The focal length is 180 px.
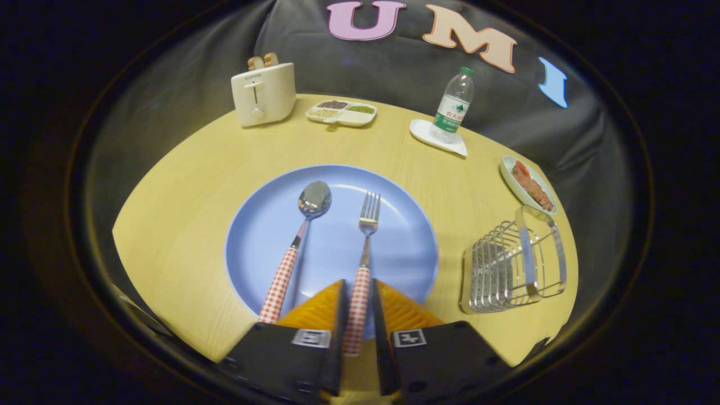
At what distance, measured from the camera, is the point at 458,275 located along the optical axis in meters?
0.188

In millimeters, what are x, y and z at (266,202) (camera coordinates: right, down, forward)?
(-113, -10, 194)

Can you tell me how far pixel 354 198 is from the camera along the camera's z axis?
22.8 cm

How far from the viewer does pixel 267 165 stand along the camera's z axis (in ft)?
0.828

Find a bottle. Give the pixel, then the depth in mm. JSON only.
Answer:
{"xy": [453, 107], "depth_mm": 295}

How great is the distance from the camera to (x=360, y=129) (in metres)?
0.351

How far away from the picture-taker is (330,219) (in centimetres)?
20.6

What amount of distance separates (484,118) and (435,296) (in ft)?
2.134

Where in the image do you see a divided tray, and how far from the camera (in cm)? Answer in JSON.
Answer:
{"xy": [341, 112], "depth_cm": 36.9}

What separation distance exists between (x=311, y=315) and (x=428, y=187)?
0.820 ft

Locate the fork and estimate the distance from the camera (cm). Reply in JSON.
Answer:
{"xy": [363, 264], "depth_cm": 16.3}

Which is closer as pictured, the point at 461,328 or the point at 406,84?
the point at 461,328

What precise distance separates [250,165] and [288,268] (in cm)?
21.1

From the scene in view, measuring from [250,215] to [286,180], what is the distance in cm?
6.5

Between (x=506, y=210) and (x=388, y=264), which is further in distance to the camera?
(x=506, y=210)

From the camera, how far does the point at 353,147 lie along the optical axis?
30.5 centimetres

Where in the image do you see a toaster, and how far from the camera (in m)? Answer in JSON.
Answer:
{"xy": [263, 93], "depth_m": 0.262}

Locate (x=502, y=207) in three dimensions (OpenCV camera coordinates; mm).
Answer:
(263, -5, 277)

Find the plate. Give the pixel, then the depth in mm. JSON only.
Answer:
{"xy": [270, 236], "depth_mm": 179}

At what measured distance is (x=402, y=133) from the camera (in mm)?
366

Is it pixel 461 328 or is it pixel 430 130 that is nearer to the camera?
pixel 461 328

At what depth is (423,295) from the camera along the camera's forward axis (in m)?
0.137

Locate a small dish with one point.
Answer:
[529,186]
